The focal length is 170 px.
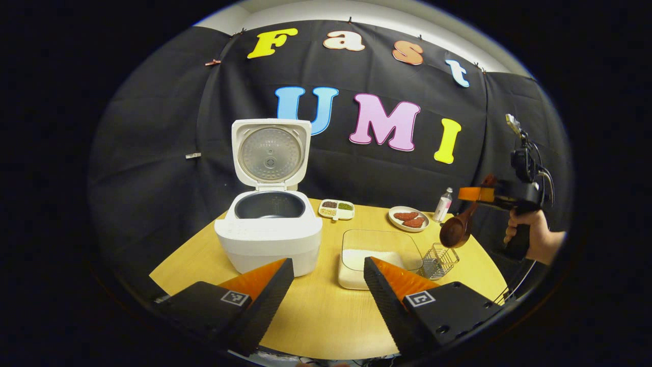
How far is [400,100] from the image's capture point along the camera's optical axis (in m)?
0.650

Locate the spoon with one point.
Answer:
(455, 232)

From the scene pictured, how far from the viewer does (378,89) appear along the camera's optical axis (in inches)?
25.56

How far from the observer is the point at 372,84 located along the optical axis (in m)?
0.643

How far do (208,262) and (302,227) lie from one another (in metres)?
0.333

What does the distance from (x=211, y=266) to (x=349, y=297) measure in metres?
0.375

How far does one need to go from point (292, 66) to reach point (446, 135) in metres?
0.941

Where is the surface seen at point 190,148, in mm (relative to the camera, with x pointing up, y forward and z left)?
(249, 661, 781)

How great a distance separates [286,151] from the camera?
47.8 centimetres

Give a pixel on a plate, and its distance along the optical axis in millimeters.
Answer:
(407, 219), 655 millimeters

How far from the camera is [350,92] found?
2.222 feet

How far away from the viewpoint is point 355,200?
0.876 m

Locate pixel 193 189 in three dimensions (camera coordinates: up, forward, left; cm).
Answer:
(-2.0, 73.1, 79.7)

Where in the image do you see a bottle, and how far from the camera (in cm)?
(443, 204), 61.6 cm

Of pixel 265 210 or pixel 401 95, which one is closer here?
pixel 265 210

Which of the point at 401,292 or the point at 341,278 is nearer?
the point at 401,292

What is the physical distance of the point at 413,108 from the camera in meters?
0.647

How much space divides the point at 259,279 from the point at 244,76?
3.492 feet

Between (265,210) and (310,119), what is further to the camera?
(310,119)

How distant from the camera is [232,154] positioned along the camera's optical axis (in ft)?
2.674

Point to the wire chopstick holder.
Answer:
[439, 261]

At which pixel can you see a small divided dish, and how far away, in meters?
(336, 209), 0.715 meters
